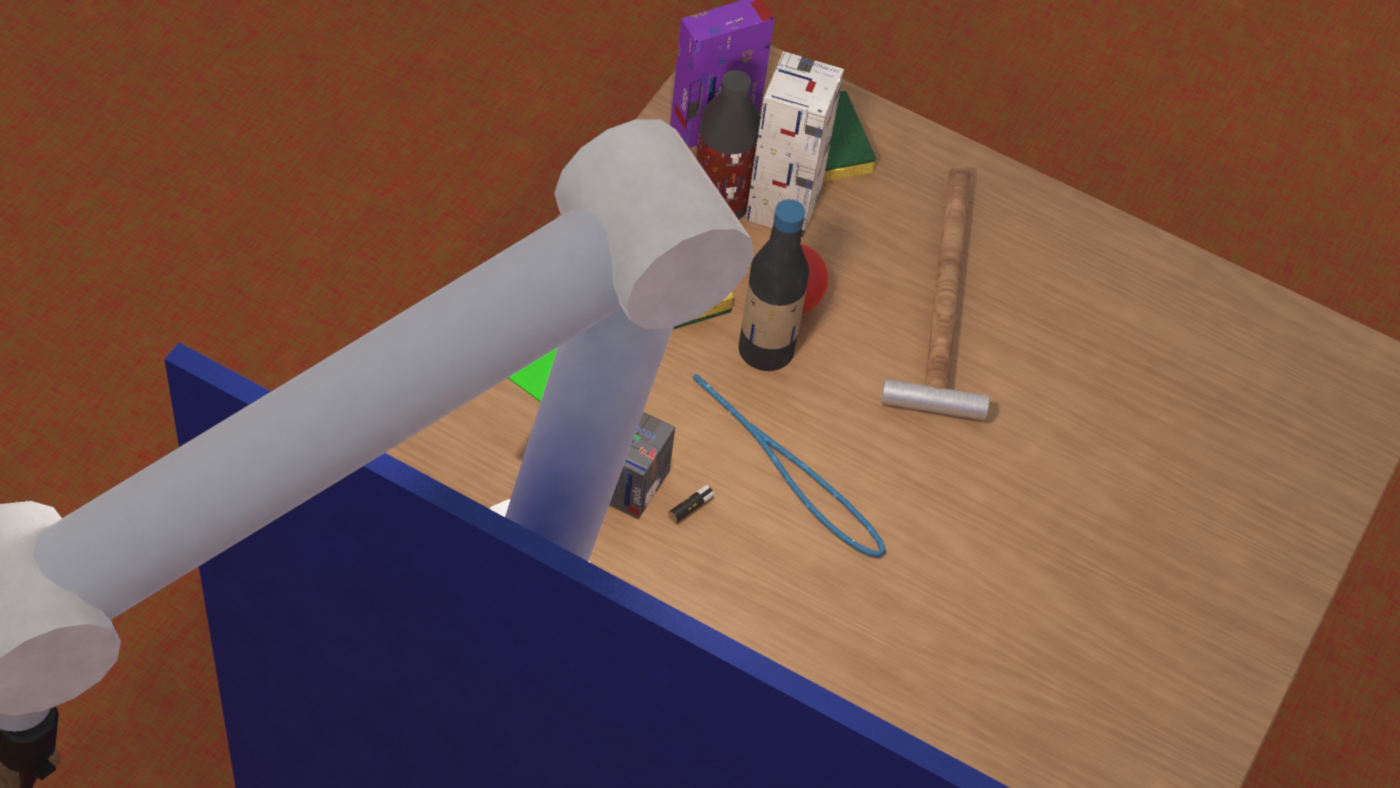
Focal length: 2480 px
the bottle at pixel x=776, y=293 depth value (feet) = 8
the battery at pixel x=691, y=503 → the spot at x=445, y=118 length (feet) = 4
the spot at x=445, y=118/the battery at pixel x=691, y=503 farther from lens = spot at x=445, y=118
